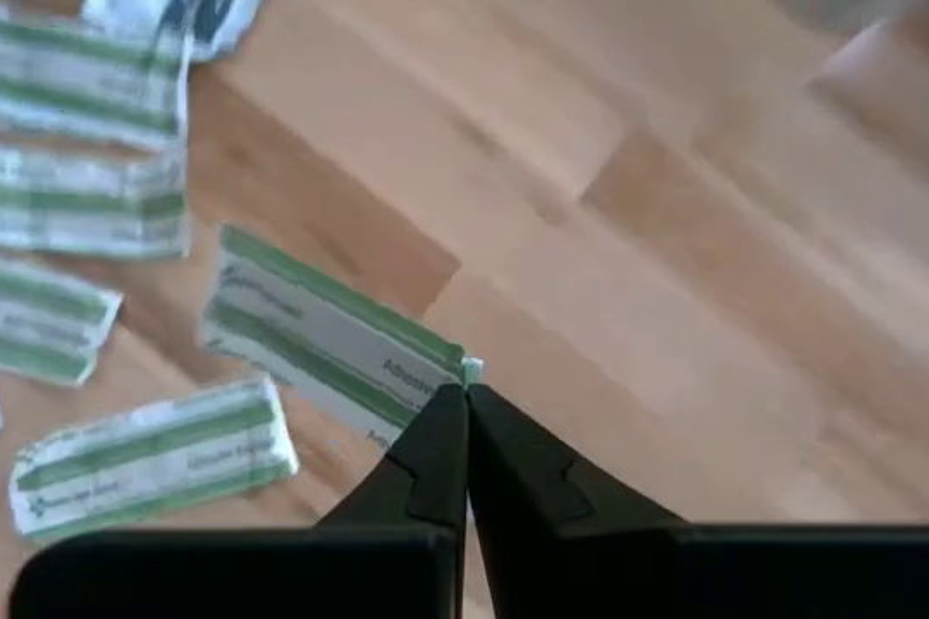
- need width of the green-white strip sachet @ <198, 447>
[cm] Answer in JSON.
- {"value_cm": 3.3}
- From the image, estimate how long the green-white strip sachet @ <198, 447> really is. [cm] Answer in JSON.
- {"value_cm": 8.8}
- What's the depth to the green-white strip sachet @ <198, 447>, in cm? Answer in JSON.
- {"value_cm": 18.0}
